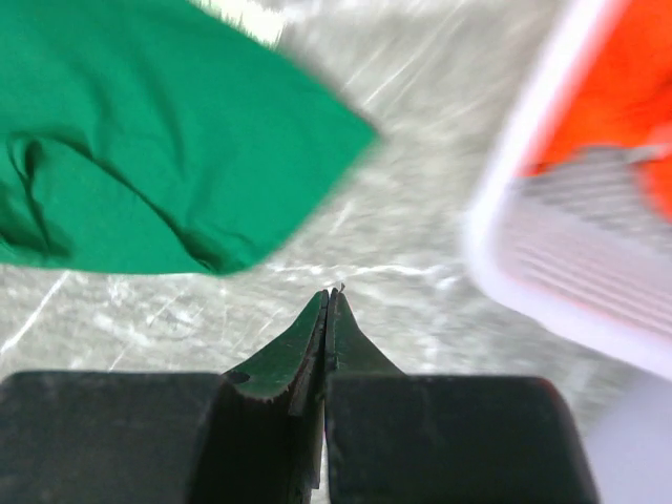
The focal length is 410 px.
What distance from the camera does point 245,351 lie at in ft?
1.140

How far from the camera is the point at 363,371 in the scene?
0.259 feet

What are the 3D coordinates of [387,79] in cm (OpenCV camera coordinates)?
(2.8, -11.1, 26.9)

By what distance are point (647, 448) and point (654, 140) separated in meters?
0.259

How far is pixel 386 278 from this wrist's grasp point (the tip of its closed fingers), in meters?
0.174

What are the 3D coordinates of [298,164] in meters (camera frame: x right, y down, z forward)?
(-0.032, -0.060, 0.290)

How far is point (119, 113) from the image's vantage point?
0.280 m

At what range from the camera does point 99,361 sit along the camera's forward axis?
14.08 inches

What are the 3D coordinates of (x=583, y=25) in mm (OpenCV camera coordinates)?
(97, -91, 166)

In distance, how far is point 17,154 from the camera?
290 mm

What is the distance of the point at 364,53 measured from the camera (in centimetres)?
26.4

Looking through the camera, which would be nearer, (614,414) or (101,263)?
(101,263)

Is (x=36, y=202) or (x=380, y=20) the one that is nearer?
(x=380, y=20)

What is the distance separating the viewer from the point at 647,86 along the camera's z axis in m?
0.234

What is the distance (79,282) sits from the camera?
1.086 ft

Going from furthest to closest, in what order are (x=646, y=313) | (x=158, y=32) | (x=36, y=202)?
(x=36, y=202) → (x=158, y=32) → (x=646, y=313)

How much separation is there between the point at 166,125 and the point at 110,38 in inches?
2.43

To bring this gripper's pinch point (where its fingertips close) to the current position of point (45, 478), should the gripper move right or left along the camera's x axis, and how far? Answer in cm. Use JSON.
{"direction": "left", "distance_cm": 1.6}

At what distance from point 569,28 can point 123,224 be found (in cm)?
30.4

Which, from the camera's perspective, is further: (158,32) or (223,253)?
(223,253)

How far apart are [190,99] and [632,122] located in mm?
279

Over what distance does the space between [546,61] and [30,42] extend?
12.15 inches

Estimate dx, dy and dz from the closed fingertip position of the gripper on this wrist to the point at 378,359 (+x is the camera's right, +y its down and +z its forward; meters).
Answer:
(0.012, 0.004, -0.063)

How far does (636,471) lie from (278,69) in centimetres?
42.6

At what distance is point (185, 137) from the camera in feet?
0.938

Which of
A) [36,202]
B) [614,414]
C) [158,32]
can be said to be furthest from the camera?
[614,414]

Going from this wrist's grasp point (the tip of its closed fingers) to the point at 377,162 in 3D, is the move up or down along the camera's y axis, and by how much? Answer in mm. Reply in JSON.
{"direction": "up", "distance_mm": 79}
